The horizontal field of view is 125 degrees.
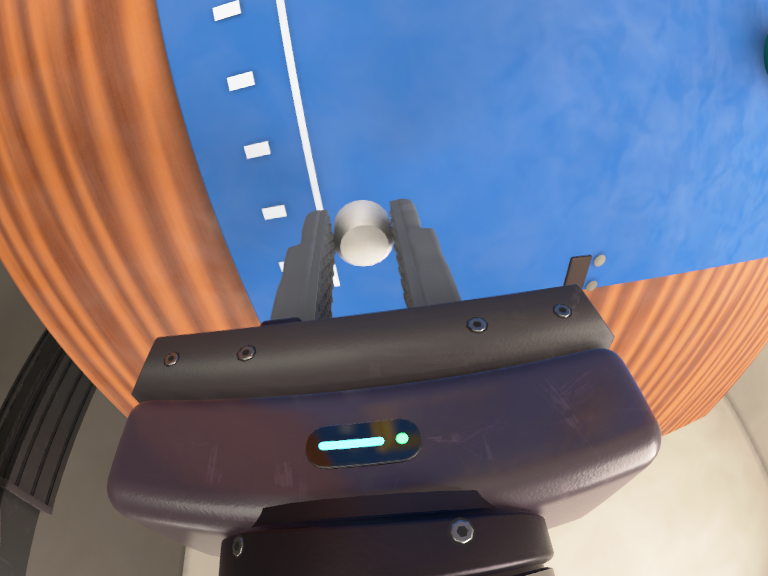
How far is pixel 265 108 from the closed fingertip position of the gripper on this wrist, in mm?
92

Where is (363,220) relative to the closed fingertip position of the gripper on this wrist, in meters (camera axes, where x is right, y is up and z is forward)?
(0.001, 0.000, -0.008)

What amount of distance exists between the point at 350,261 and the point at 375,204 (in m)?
0.03

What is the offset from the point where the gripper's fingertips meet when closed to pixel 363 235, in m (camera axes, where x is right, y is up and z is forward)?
(0.001, -0.007, -0.005)

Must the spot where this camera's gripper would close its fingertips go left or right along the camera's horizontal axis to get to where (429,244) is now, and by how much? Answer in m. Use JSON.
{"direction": "right", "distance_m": 0.026}

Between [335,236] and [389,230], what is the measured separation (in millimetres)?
25

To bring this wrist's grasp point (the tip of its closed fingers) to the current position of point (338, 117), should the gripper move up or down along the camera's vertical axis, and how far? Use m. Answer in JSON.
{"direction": "up", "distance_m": 0.066}

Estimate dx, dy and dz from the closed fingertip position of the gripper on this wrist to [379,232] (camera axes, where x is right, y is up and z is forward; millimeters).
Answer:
(8, -5, -5)

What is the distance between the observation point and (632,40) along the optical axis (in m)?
0.15

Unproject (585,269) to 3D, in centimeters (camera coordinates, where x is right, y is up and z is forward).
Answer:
(17.0, 1.6, 26.5)

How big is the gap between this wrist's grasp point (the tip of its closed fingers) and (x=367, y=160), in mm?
61

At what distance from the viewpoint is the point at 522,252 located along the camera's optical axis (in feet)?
0.83

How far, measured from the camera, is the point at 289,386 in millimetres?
65

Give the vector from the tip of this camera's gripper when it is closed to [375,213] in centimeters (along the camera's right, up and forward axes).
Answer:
(0.7, 0.4, -0.3)

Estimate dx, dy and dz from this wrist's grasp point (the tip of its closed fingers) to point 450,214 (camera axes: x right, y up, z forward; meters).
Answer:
(0.055, 0.019, 0.067)

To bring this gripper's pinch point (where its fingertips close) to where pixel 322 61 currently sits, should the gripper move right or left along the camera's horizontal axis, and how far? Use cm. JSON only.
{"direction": "left", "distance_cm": 2.2}

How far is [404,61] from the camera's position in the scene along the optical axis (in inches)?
6.44

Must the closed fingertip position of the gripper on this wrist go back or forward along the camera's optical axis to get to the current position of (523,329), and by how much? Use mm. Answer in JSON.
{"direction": "back", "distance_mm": 91}

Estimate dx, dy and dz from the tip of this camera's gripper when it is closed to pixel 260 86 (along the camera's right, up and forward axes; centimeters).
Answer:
(-5.8, 8.2, 0.4)

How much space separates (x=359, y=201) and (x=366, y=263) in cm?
3.0
